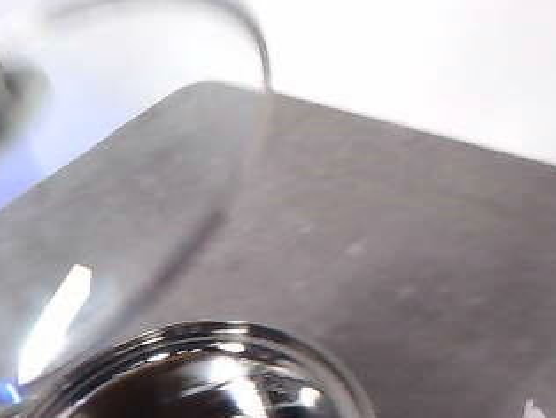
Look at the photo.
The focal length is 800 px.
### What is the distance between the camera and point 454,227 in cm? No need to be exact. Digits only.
77

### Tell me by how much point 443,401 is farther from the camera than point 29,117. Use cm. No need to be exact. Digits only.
28

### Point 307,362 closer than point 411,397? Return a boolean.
true

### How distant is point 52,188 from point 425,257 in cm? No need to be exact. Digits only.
43

